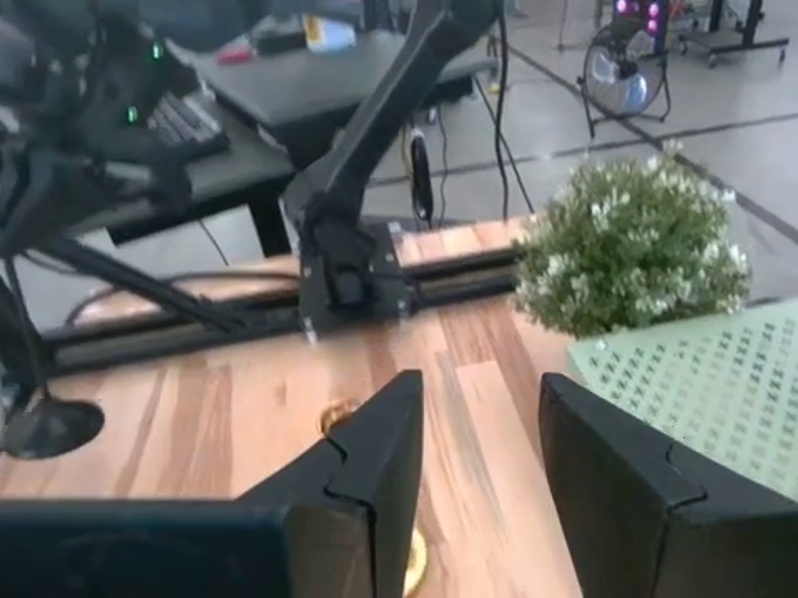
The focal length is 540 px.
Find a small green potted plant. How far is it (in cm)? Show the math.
Position in the image: (632, 264)
Edges: (521, 260), (727, 223)
Size in pixels = √((727 - 521)² + (260 - 223)²) = 209 px
True size ≈ 15.4 cm
Depth = focal length × true size / size in pixels = 540 × 15.4 / 209 = 39.8 cm
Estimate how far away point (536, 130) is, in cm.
331.6
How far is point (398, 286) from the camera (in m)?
0.64
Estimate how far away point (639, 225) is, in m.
0.38
